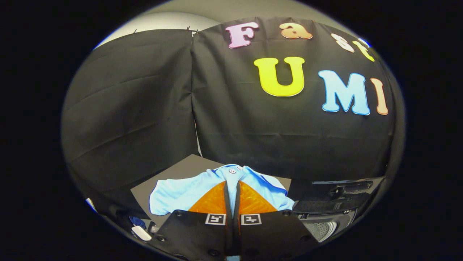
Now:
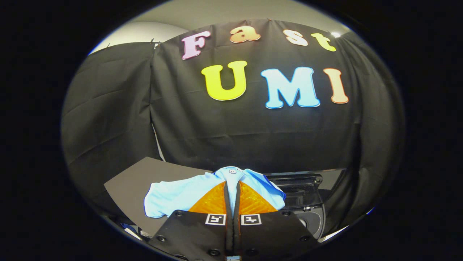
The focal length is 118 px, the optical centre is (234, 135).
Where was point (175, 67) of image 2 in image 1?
[222, 55]
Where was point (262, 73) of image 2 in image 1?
[320, 73]
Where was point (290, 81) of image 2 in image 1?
[346, 86]
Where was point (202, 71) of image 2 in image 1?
[255, 63]
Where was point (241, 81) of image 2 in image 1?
[299, 78]
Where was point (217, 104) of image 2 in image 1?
[270, 100]
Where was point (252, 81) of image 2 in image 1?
[309, 80]
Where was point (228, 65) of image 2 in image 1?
[285, 59]
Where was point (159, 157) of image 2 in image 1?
[197, 152]
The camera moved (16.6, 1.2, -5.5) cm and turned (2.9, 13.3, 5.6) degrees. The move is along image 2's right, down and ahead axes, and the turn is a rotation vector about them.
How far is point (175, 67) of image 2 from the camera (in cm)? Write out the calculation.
In image 1: (222, 55)
Lens distortion: too large to triangulate
Depth ≈ 70.2 cm
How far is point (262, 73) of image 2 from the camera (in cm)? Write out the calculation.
In image 1: (320, 73)
Lens distortion: too large to triangulate
Depth ≈ 64.2 cm
